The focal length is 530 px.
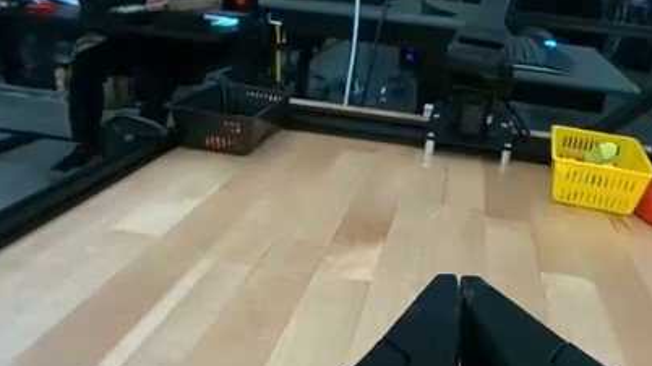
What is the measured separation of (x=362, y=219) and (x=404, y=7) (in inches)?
29.62

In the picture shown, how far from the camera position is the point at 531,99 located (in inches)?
40.84

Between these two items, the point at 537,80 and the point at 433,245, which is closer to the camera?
the point at 433,245

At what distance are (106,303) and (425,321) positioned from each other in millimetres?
356

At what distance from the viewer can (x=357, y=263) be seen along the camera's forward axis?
44.7 centimetres

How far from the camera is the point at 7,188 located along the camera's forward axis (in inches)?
102.46

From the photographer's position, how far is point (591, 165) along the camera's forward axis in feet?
1.79

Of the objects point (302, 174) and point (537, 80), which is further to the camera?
point (537, 80)

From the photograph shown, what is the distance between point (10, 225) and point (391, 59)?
800 mm

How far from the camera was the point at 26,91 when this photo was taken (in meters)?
4.09

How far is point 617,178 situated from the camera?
1.777 feet

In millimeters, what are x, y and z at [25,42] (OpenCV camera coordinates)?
(-2089, -982, 4081)

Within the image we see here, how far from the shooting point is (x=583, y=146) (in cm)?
67.5

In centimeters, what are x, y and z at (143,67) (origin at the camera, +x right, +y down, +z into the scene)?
(-76.4, -49.2, 240.1)

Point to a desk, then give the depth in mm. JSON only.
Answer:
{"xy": [125, 25], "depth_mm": 2089}

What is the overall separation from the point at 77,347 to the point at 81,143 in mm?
2700

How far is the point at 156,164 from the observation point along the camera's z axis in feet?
2.08

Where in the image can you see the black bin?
(226,115)

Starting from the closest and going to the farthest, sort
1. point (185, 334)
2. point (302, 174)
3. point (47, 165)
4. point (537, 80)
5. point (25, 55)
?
point (185, 334), point (302, 174), point (537, 80), point (47, 165), point (25, 55)
